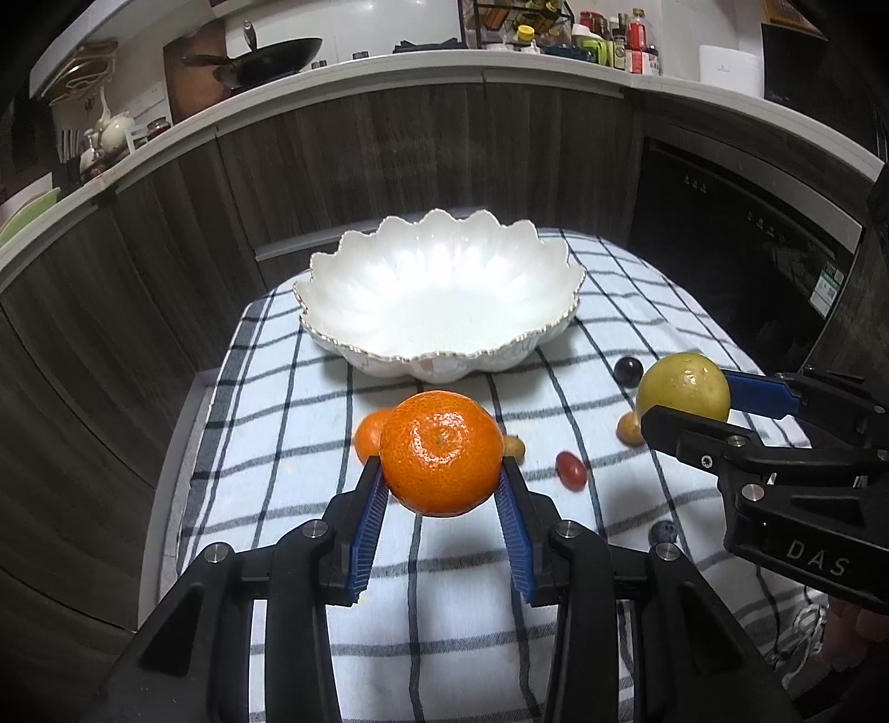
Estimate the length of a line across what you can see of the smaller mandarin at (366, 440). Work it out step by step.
Physical size ≈ 3.7 cm
Edges: (361, 462), (375, 411)
Size in pixels = √((375 - 361)² + (462 - 411)²) = 53 px
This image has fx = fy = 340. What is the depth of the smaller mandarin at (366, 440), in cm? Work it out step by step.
Depth = focal length × physical size / size in pixels = 340 × 3.7 / 53 = 23.7 cm
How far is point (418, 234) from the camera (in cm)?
41.7
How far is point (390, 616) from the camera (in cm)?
16.8
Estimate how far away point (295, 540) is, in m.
0.07
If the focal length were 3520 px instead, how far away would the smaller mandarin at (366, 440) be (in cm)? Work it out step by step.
Depth = focal length × physical size / size in pixels = 3520 × 3.7 / 53 = 245.7 cm
